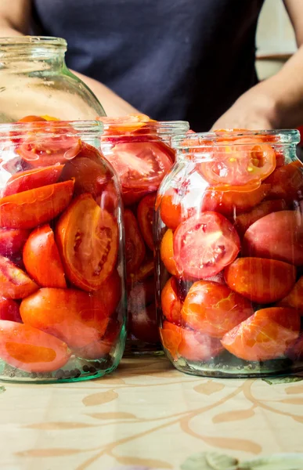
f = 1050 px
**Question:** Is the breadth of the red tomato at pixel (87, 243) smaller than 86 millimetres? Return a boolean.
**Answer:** True

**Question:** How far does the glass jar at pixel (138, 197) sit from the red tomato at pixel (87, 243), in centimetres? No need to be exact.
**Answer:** Around 8 centimetres.

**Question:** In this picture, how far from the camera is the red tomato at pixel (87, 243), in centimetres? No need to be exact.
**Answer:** Around 69 centimetres.

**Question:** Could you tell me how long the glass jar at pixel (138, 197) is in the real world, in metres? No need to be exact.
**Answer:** Around 0.17 metres.

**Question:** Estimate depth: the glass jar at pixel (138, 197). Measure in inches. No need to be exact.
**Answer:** Around 30 inches.

